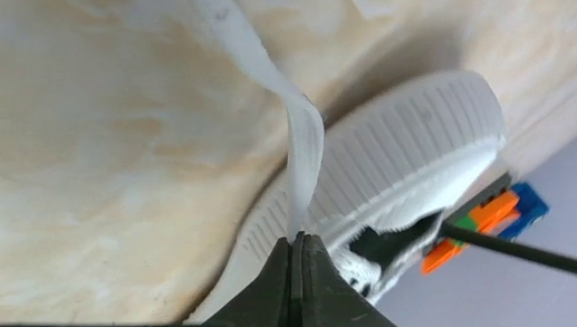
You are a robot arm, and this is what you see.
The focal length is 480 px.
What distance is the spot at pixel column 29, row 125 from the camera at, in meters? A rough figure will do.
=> 0.09 m
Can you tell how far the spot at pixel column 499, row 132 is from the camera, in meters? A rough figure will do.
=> 0.16 m
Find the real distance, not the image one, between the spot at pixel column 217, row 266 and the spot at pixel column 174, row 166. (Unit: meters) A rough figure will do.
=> 0.09 m
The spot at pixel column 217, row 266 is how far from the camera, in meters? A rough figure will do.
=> 0.22 m
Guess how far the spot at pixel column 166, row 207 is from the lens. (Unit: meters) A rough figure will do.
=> 0.15 m
